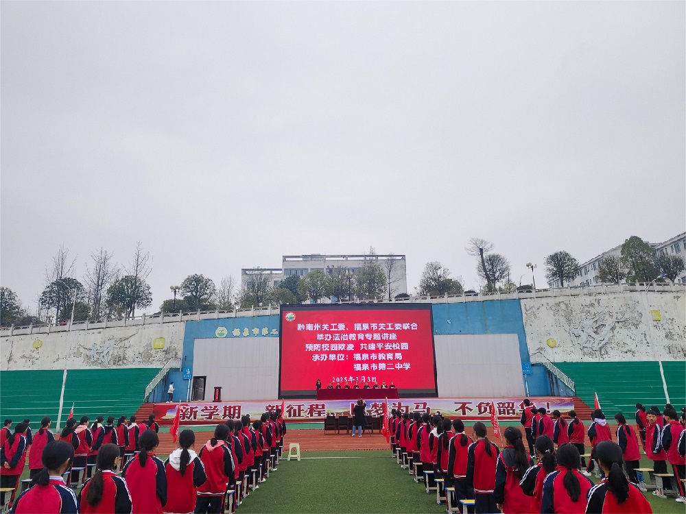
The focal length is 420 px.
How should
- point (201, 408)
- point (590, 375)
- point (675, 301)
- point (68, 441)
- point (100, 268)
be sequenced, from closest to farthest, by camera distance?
point (68, 441) < point (201, 408) < point (590, 375) < point (675, 301) < point (100, 268)

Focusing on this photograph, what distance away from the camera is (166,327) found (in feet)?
91.3

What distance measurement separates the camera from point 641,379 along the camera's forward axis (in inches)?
886

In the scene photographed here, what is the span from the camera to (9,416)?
1995 cm

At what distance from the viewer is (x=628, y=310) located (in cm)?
2781

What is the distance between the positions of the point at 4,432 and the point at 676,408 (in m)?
25.3

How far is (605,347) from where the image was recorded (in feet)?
88.6

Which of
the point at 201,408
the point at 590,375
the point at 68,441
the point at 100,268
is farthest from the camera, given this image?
the point at 100,268

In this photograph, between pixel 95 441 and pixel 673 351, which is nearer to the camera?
pixel 95 441

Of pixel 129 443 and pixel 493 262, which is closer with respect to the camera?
pixel 129 443

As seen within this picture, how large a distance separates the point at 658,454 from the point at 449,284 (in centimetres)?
3223

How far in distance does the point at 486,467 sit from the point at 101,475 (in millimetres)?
3976

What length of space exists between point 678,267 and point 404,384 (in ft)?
101

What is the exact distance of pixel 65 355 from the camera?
27.8m

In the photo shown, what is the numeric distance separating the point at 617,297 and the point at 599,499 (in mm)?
30235

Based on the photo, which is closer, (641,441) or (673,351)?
(641,441)

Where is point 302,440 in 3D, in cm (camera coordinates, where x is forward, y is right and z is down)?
(1466, -140, 642)

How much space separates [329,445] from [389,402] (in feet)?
15.1

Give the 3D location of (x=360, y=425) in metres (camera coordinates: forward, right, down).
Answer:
(15.45, 0.64, 6.21)

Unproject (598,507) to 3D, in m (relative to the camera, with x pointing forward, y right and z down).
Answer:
(2.85, 1.74, 1.71)

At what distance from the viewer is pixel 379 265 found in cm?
5019

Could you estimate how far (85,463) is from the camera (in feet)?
27.1

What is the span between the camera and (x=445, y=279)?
3953cm
